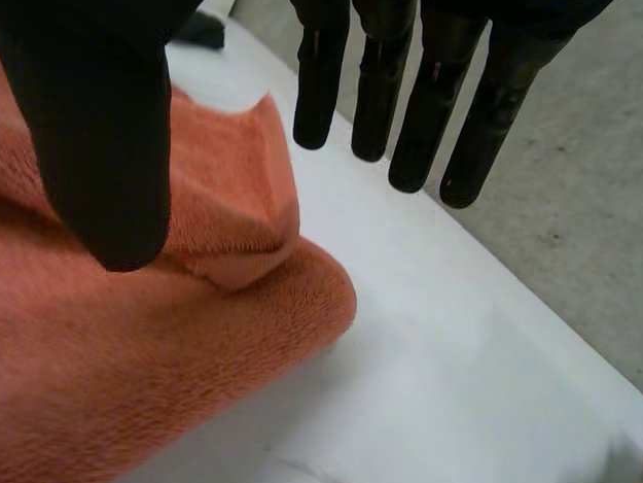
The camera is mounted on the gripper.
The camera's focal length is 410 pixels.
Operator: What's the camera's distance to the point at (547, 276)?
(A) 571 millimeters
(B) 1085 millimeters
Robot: (A) 571 millimeters
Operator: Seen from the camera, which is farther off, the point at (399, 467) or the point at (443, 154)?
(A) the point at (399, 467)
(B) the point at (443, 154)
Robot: (B) the point at (443, 154)
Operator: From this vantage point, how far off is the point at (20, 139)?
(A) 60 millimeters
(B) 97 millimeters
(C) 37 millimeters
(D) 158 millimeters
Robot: (D) 158 millimeters
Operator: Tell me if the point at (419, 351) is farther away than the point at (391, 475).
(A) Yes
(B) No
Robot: (A) Yes
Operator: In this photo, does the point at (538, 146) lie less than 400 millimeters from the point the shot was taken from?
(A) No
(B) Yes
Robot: (A) No
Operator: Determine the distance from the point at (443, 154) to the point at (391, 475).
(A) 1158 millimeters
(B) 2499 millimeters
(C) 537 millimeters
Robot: (C) 537 millimeters
